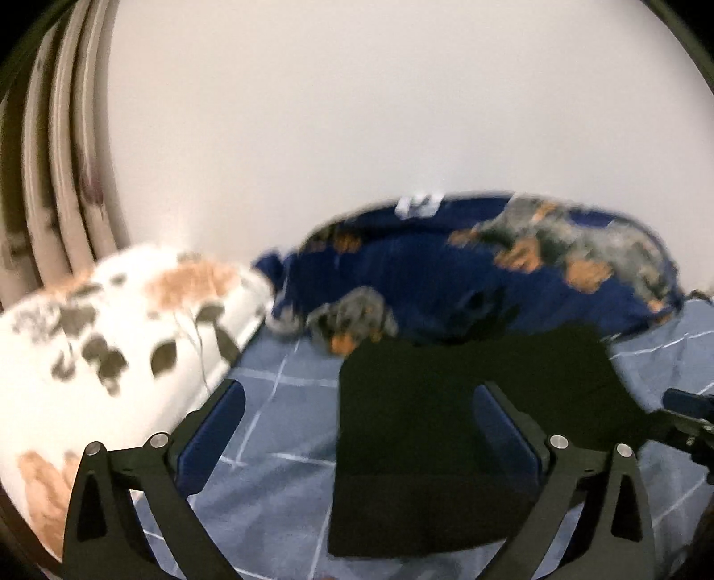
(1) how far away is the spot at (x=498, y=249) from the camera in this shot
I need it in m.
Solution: 0.309 meters
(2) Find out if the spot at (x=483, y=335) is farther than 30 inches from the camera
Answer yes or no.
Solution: no
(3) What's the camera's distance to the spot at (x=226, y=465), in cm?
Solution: 20.5 centimeters
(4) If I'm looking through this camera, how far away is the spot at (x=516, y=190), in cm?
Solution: 38.6 centimeters
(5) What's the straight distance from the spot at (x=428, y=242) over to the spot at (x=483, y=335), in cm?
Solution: 14.0 centimeters
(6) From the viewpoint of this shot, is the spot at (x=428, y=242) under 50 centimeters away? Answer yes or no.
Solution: yes
